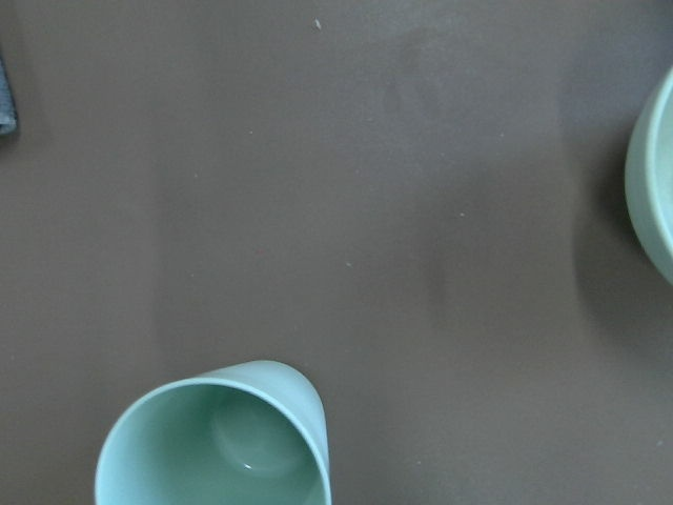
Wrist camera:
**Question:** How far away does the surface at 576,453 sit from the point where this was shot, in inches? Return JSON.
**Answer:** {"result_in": 8.9}

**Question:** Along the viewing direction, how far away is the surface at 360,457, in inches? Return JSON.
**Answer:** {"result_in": 9.2}

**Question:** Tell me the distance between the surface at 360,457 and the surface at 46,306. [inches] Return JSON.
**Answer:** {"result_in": 6.9}

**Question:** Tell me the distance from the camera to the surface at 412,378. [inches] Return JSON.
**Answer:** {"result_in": 9.2}

